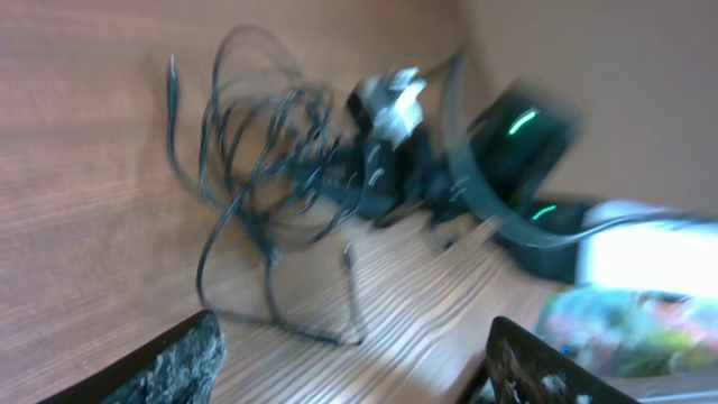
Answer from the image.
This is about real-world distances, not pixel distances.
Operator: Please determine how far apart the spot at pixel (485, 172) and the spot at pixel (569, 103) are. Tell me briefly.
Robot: About 23.7 in.
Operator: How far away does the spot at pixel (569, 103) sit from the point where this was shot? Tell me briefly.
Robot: Depth: 30.2 in.
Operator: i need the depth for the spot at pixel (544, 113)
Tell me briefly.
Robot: About 11.0 in.
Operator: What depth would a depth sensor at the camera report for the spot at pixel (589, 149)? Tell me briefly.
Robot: I'd estimate 30.2 in.
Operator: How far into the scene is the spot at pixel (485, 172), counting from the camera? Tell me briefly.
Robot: Roughly 12.1 in.
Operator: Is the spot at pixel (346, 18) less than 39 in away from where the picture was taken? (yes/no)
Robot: Yes.
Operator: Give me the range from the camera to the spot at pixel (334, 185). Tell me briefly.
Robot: Maybe 10.8 in.
